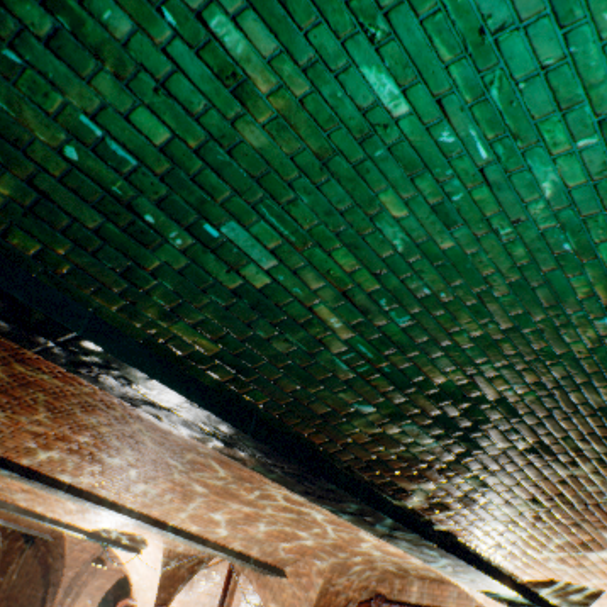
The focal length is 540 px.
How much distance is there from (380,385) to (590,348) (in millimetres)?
1115

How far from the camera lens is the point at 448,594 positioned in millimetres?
8925

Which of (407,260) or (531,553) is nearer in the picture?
(407,260)

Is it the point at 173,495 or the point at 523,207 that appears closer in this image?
the point at 523,207

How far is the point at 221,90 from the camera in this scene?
1.89 metres

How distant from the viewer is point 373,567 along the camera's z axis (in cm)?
918

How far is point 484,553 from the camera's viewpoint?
5.31m

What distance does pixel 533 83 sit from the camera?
168 cm

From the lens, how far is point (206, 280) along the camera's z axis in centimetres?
260

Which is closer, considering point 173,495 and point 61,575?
point 173,495

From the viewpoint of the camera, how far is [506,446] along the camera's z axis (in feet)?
11.9

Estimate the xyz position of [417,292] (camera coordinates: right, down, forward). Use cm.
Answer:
(53, -4, 254)

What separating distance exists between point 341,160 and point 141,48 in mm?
752

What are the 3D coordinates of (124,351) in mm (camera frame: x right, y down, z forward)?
(-964, 274, 2902)

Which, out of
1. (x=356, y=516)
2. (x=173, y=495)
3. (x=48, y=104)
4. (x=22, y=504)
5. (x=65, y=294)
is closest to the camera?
(x=48, y=104)

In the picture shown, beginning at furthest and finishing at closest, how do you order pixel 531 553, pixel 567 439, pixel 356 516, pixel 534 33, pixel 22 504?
pixel 22 504, pixel 531 553, pixel 356 516, pixel 567 439, pixel 534 33

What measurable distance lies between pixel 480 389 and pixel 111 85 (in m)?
2.40

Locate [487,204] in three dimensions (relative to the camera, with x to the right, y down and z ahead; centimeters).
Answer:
(69, -36, 208)

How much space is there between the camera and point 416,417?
342cm

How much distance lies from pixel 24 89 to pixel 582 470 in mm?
3962

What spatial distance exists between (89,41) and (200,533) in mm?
8310

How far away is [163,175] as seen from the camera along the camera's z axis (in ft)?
7.14

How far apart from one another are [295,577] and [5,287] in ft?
29.6
